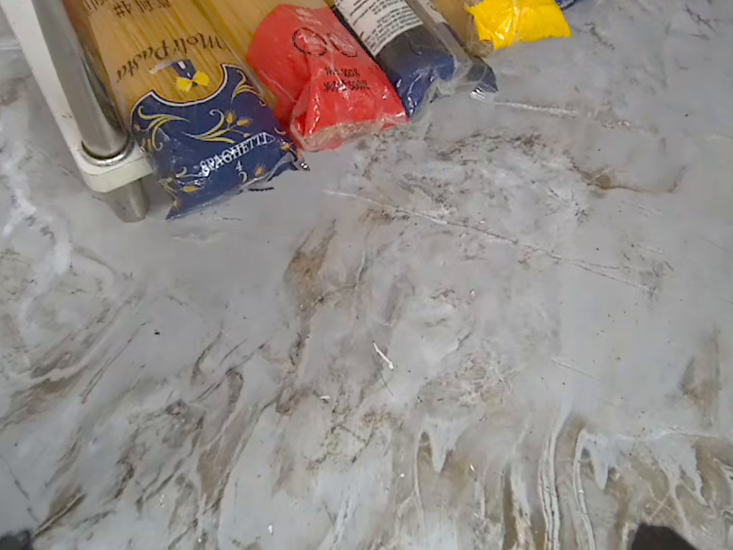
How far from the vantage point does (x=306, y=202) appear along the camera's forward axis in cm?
41.1

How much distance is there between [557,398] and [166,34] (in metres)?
0.307

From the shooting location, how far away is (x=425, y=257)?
1.323ft

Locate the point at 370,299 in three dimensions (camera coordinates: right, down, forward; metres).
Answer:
(0.001, 0.014, 0.385)

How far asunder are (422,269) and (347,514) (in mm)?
149

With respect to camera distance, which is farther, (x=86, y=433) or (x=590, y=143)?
(x=590, y=143)

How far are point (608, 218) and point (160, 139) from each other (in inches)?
12.28

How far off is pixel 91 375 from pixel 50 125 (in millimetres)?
182

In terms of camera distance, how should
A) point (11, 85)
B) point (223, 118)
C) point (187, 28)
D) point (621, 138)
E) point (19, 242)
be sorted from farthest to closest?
point (621, 138) → point (11, 85) → point (19, 242) → point (187, 28) → point (223, 118)

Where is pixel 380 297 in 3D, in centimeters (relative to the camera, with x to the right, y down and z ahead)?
(0.8, 1.3, 38.7)

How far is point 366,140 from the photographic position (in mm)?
441

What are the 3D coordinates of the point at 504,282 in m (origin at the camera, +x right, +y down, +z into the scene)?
(0.090, 0.004, 0.403)

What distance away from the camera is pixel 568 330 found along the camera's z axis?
0.394 meters

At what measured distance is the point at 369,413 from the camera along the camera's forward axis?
1.155ft

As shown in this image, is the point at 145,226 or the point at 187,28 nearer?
the point at 187,28

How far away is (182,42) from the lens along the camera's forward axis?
0.331 m

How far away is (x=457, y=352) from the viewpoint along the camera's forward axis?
377 millimetres

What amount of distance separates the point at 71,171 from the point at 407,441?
27.7 cm

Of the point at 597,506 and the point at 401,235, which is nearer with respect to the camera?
the point at 597,506

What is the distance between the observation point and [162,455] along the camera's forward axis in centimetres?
32.7

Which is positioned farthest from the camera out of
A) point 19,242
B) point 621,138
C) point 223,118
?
point 621,138

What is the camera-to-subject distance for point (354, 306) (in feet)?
1.252

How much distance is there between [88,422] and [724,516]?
0.360 meters
